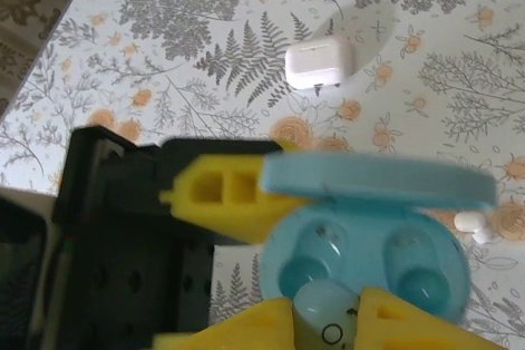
Moving the white earbud @ 475,224 over to the pale blue earbud @ 324,327 requires a horizontal shift in the frame to the left.
The closed white case @ 321,62 reaches the white earbud @ 475,224 after moving, by the camera's directions, 4.1in right, 4.9in down and 2.7in back.
the depth move for the closed white case @ 321,62 to reach the pale blue earbud @ 324,327, relative to the camera, is closer
Vertical direction in the photo, the pale blue earbud @ 324,327 to the closed white case @ 321,62: up.
